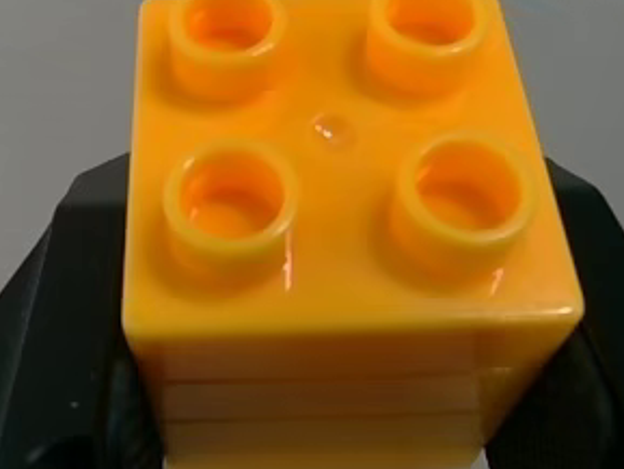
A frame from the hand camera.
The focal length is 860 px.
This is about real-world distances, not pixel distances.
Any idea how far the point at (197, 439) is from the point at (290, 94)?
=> 1.3 inches
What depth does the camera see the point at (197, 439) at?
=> 3.1 inches
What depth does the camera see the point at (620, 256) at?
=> 2.9 inches
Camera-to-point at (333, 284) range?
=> 2.5 inches
